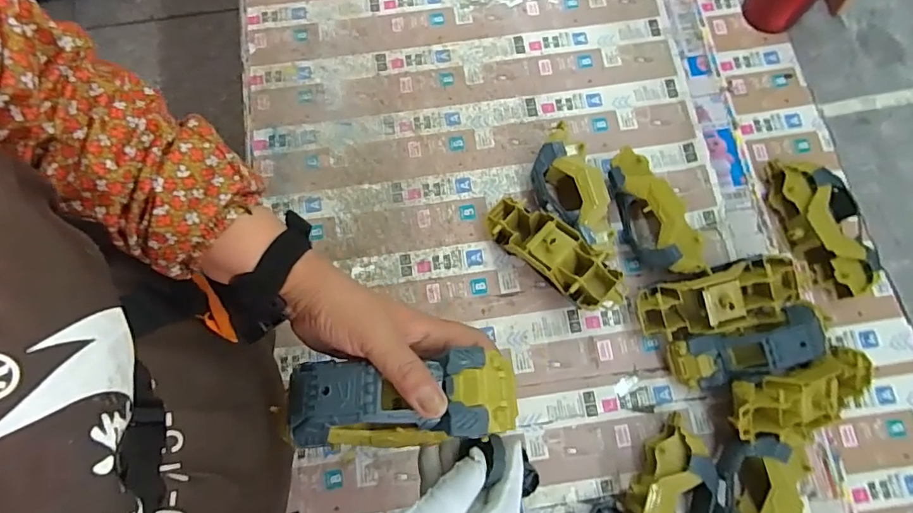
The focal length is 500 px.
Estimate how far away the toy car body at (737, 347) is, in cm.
53.3
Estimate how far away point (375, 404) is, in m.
0.316
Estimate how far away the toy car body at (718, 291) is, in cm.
54.5
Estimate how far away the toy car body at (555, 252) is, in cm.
57.0
